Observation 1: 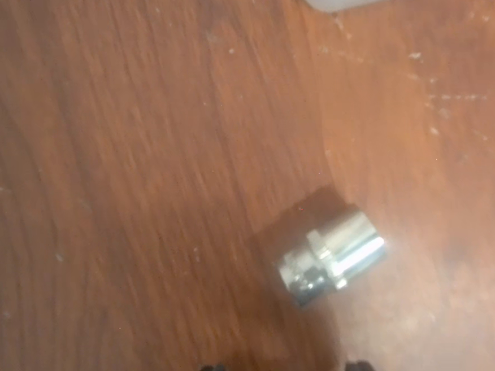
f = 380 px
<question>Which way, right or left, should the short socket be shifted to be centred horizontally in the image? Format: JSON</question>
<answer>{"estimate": "left"}</answer>
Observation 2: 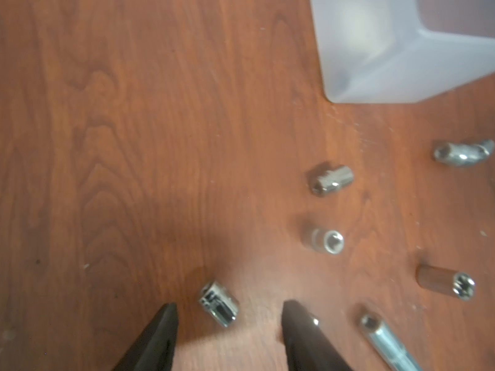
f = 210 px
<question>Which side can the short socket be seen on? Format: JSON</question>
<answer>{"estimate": "right"}</answer>
